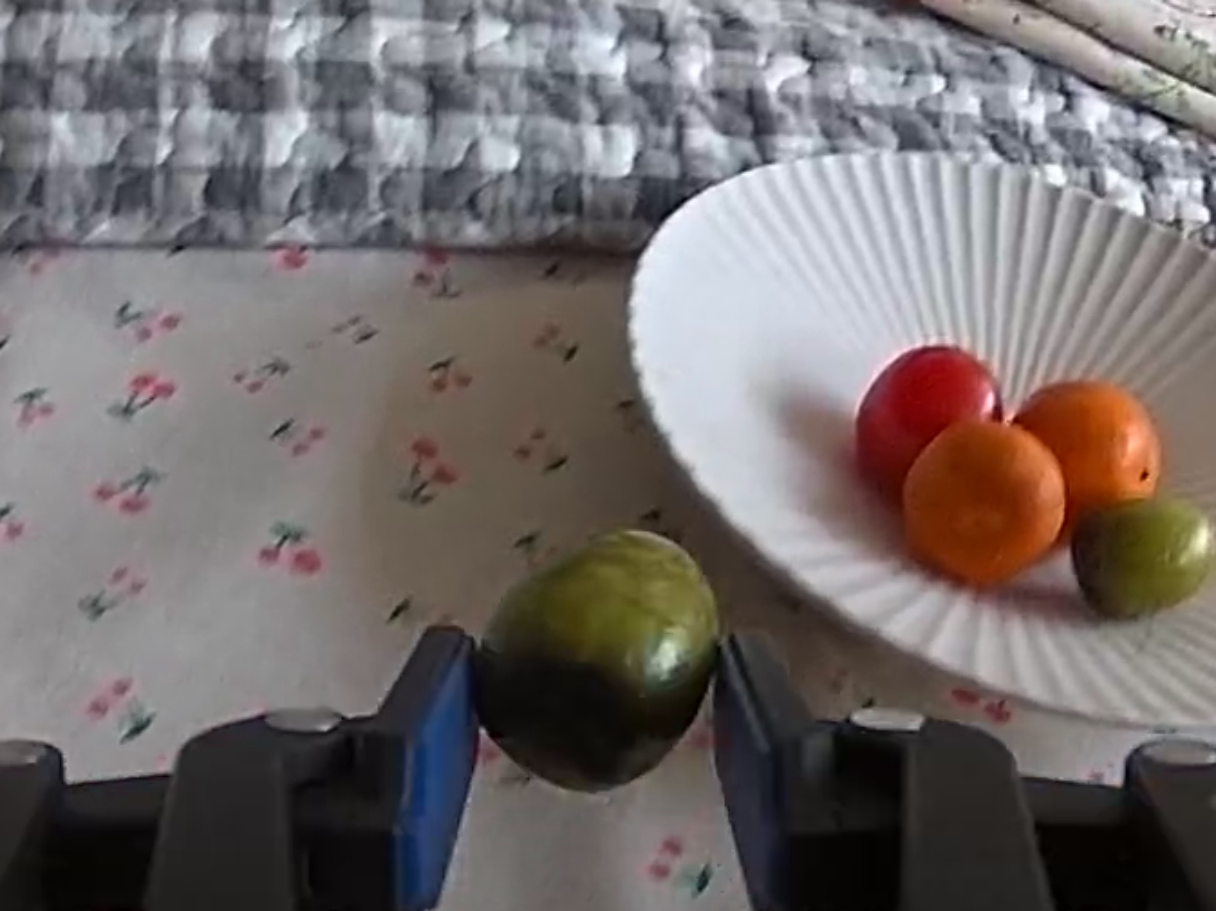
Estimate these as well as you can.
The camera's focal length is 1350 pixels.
Please tell me the depth of the red fruit at (933, 389) as seen from the camera. Answer in a sentence.
The camera is 32 centimeters from the red fruit at (933, 389).
how wide would u say the dark green fruit at (600, 649) is
Tell me briefly.
Close to 3 centimeters.
The white ribbed bowl and the dark green fruit at (600, 649): which of them is farther from the lens? Answer in a sentence.
The white ribbed bowl is more distant.
